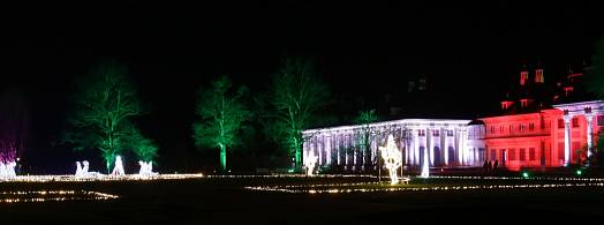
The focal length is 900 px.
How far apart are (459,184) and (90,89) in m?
42.2

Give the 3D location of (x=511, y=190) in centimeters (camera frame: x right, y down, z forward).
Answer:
(857, 321, 3750)

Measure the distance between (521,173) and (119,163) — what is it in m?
29.8

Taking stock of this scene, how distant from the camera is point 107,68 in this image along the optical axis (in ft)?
259

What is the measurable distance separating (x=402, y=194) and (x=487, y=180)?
60.7 ft

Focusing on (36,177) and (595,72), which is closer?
(595,72)

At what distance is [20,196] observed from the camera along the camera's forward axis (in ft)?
114

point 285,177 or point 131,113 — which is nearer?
point 285,177

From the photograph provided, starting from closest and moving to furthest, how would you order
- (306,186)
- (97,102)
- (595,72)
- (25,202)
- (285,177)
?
1. (25,202)
2. (306,186)
3. (595,72)
4. (285,177)
5. (97,102)

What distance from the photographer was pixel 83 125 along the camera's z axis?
79.2 meters

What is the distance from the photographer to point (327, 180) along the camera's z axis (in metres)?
52.8

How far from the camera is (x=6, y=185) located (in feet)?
160

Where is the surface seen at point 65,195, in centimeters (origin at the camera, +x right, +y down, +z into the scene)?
(-927, 325, 3515)

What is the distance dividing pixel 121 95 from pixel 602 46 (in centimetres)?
4283

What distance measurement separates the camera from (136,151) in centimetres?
7859

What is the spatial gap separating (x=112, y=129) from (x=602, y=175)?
4093cm

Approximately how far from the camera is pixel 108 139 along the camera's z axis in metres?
78.6

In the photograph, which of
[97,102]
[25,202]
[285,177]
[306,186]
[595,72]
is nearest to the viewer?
[25,202]

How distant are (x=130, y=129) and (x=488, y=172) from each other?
3064 cm

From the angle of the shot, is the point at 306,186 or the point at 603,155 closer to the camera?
the point at 306,186

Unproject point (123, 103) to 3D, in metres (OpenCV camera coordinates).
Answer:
(-15.64, -0.81, 78.91)

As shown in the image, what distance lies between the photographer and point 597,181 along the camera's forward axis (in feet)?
158

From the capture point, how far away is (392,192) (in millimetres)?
36875
